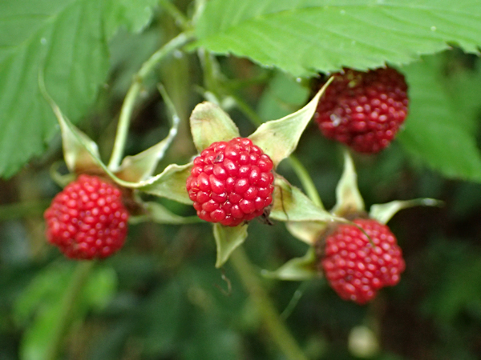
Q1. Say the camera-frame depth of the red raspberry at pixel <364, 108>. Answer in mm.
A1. Maybe 98 mm.

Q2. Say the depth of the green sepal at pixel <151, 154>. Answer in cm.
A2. Approximately 10.3 cm.

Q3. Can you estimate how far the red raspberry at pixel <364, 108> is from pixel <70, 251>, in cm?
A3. Somewhere around 4.7 cm.

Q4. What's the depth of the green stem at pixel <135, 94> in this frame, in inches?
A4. Its depth is about 4.3 in.

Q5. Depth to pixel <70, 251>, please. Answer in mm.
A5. Close to 102 mm.

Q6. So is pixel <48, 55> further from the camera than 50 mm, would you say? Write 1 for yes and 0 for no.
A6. 1

